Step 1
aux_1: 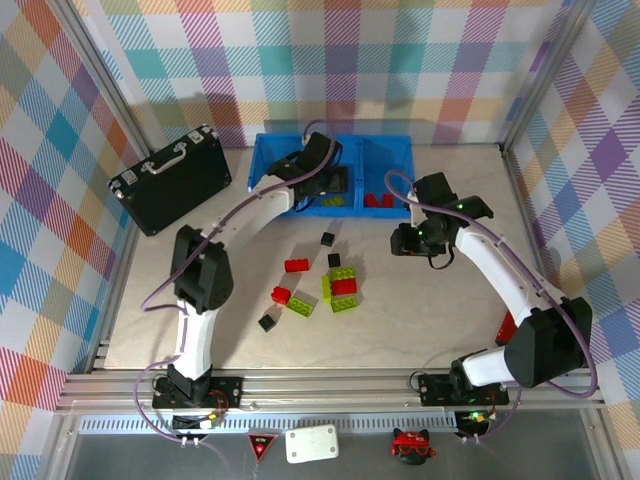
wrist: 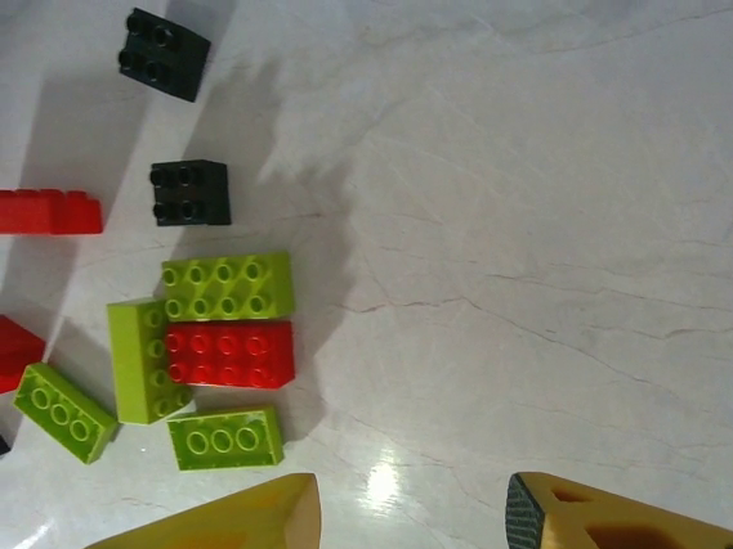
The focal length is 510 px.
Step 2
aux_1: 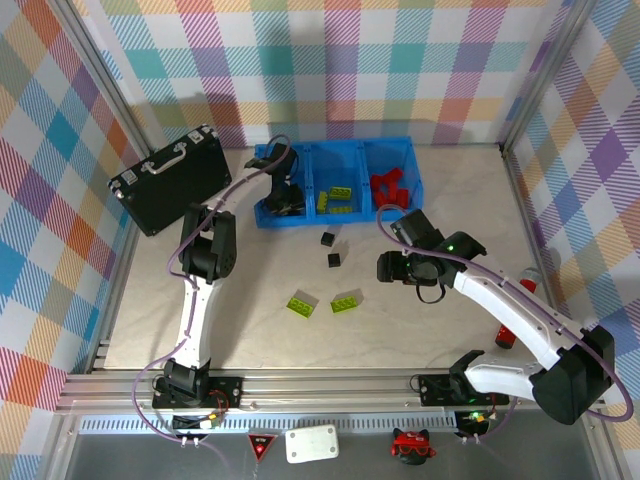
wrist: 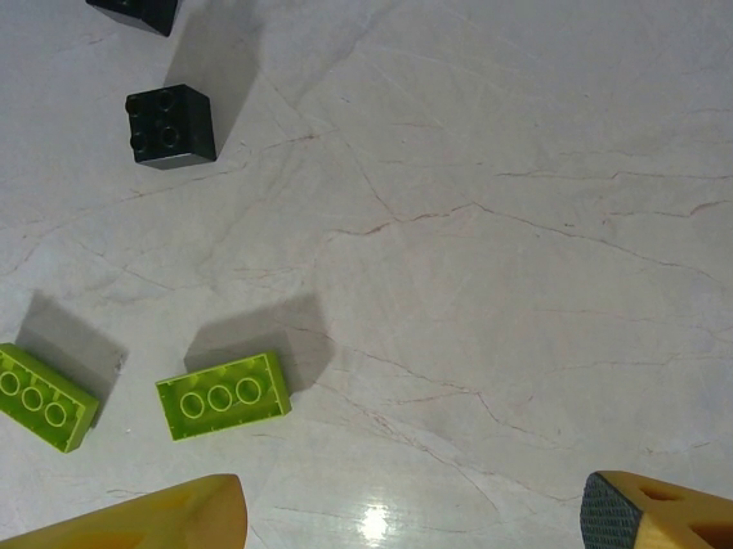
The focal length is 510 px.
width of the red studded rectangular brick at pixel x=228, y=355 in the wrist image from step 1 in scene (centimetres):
3
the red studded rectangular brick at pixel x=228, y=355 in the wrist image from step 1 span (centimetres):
7
